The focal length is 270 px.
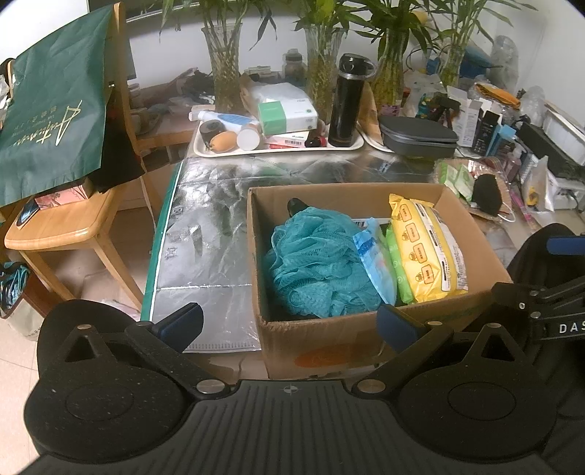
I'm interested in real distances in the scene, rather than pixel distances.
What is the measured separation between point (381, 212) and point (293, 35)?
1041 mm

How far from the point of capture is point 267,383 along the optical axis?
0.063 metres

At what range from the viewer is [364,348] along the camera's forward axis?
234 millimetres

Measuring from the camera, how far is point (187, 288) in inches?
15.39

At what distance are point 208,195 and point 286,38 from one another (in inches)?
35.30

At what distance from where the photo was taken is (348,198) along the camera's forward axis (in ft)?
1.012

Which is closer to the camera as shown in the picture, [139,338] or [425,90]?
[139,338]

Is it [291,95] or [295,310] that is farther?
[291,95]

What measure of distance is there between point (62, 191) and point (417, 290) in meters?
0.776

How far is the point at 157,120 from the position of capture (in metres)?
0.889

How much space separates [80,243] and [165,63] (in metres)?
0.926

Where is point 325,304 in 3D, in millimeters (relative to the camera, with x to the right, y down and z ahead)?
(30, 53, 227)

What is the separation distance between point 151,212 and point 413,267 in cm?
88.4

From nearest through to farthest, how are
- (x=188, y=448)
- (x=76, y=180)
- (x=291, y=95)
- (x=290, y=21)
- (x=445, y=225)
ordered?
1. (x=188, y=448)
2. (x=445, y=225)
3. (x=76, y=180)
4. (x=291, y=95)
5. (x=290, y=21)

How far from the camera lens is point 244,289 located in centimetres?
39.4

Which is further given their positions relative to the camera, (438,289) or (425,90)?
(425,90)

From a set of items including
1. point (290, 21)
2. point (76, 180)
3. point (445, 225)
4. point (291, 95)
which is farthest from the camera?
point (290, 21)

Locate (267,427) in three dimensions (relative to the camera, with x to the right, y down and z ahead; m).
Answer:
(-0.005, 0.039, 0.048)

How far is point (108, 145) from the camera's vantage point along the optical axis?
0.581 metres

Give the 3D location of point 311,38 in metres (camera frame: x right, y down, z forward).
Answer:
(0.053, -0.522, 0.544)

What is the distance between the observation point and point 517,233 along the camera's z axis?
0.494 m

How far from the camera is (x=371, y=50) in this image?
0.938m

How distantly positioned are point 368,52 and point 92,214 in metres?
1.205
